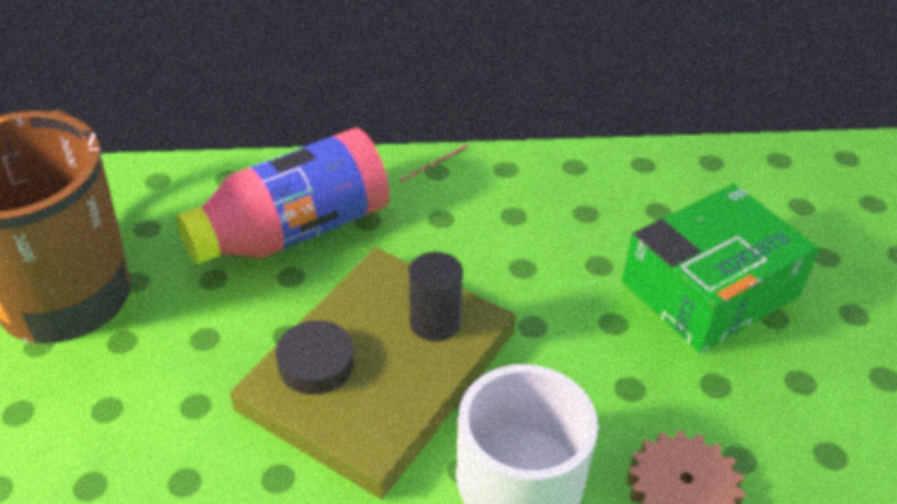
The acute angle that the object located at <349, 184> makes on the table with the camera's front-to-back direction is 56°.
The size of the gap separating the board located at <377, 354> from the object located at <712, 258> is 2.9 inches.
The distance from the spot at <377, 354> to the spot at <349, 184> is 4.3 inches.
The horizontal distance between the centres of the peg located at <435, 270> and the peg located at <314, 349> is 2.6 inches.
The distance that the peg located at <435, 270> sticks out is 1.5 inches.
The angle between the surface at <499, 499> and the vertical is 0°.
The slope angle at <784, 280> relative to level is 90°.
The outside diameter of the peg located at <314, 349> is 1.5 inches.
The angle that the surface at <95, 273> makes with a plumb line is 3°.
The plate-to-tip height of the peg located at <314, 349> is 0.5 inches.
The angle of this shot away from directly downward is 45°.
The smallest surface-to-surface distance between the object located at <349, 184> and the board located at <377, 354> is 1.1 inches.
